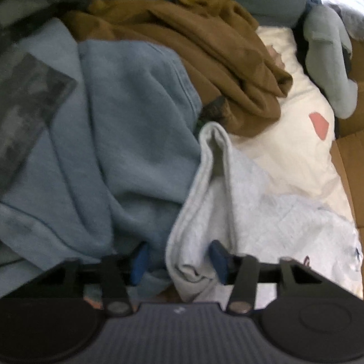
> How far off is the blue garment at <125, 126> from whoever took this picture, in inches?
6 in
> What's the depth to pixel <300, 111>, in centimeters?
31 cm
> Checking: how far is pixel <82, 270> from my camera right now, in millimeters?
81 mm
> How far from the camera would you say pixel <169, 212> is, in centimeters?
15 cm
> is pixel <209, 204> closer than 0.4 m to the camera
yes
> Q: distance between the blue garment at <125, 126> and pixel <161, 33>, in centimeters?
12 cm
